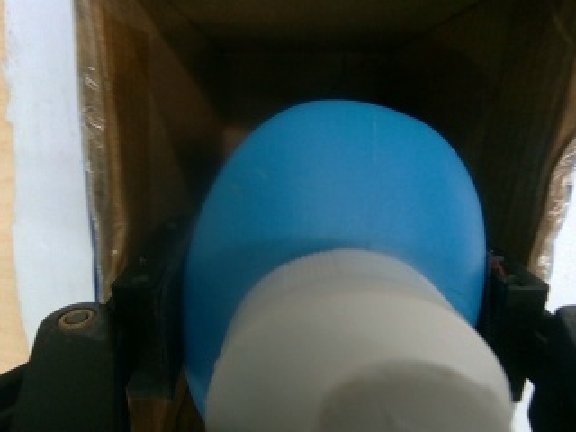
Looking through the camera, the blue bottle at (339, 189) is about 7.0 centimeters away.
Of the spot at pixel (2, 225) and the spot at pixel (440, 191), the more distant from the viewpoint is the spot at pixel (2, 225).
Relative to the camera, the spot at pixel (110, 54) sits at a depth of 7.8 centimeters.
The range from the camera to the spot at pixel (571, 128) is 8.0 centimeters.
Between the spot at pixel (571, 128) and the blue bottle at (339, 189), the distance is 5.0 centimeters.
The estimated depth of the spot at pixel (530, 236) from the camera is 7.4 centimeters.
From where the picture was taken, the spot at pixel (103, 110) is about 7.8 centimeters away.
